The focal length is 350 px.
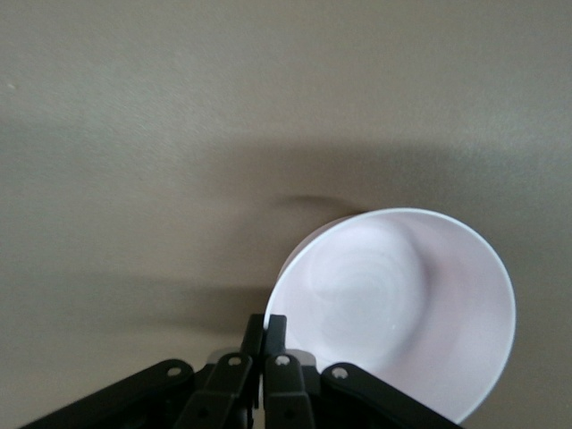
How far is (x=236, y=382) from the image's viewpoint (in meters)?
0.11

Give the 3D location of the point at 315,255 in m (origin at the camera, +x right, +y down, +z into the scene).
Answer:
(0.015, 0.020, 0.191)

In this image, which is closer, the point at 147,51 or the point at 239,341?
the point at 147,51

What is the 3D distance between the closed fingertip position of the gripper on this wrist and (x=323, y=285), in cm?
5.1

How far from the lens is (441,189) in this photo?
18.9cm

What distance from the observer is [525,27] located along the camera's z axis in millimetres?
175

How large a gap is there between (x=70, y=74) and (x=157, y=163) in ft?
0.19

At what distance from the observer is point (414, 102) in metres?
0.18

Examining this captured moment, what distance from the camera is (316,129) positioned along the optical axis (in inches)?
7.05

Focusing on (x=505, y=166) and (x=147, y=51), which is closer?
(x=147, y=51)

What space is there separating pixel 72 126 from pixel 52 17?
5.0 centimetres

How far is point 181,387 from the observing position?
0.11m

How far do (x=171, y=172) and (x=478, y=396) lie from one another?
0.20 m

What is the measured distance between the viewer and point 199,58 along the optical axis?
0.17m

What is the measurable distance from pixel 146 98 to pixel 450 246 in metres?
0.17

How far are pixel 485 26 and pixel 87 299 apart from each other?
255 mm

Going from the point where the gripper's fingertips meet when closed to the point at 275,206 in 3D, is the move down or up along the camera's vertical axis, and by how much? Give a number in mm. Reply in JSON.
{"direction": "up", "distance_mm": 68}

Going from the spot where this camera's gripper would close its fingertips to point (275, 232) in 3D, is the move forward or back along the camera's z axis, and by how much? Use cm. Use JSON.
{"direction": "forward", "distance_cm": 2.4}

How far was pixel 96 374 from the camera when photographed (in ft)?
0.65

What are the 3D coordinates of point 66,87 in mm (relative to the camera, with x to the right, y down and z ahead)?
(-109, -64, 169)

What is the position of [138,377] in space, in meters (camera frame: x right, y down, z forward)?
(-0.048, 0.051, 0.110)

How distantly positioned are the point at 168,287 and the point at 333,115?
0.13 m

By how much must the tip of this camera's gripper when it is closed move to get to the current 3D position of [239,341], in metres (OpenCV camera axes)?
(-0.019, 0.009, 0.036)

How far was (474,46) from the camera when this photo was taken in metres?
0.17
